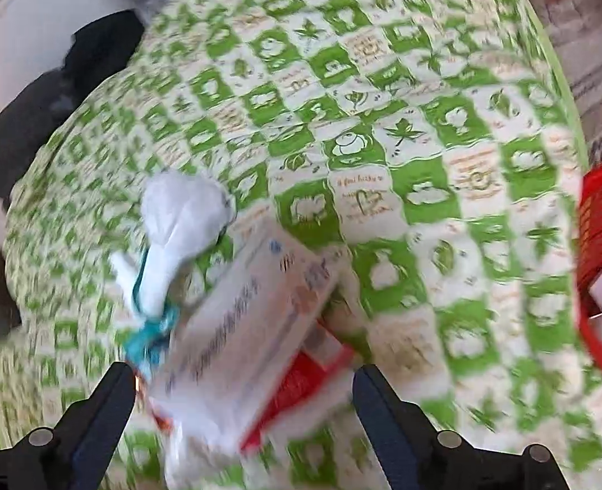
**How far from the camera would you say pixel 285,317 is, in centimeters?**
17

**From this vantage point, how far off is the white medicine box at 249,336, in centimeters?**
16

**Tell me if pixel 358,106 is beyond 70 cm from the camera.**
no

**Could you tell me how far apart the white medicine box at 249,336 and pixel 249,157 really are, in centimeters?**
16

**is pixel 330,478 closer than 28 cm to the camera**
yes

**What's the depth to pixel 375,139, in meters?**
0.22

